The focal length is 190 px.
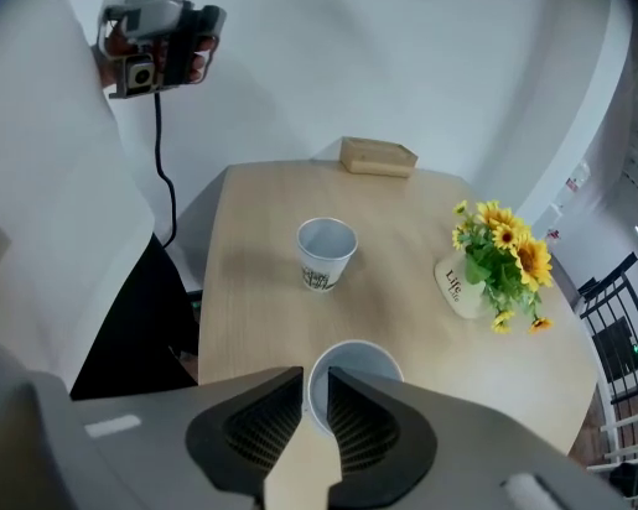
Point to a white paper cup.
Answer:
(364, 365)

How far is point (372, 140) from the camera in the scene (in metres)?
0.596

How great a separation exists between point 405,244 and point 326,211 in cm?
18.0

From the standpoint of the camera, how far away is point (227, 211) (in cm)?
38.7

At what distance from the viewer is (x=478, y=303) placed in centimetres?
22.7

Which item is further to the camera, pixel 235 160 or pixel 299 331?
pixel 235 160

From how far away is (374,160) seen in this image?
53.6 cm

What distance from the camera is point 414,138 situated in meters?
0.607

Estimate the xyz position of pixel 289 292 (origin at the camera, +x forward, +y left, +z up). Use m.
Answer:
(0.264, 0.043, -0.054)

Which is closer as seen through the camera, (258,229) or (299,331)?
(299,331)

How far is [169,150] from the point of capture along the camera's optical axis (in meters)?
0.461

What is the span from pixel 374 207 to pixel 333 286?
25.9 cm

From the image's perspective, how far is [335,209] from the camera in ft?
1.361

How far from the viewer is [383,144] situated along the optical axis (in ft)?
1.930

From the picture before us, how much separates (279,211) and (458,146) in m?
0.808

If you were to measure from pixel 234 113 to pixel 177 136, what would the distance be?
0.187 meters

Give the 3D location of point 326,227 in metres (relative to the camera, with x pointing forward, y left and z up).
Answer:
(0.248, -0.010, 0.037)

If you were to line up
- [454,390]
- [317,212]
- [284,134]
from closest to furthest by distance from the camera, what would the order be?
[454,390] < [317,212] < [284,134]
